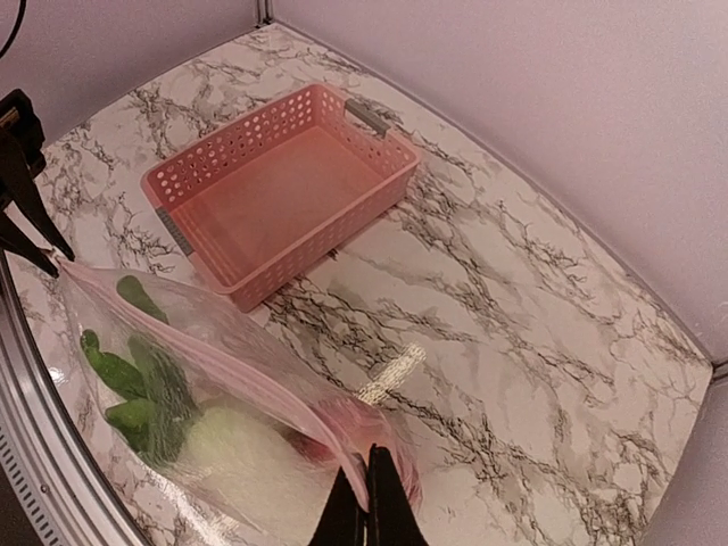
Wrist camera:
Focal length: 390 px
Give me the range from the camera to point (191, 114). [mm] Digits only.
595

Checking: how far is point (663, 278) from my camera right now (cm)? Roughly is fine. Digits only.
49

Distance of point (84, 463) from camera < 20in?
Yes.

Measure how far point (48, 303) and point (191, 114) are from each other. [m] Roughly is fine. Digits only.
0.38

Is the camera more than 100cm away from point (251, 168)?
No.

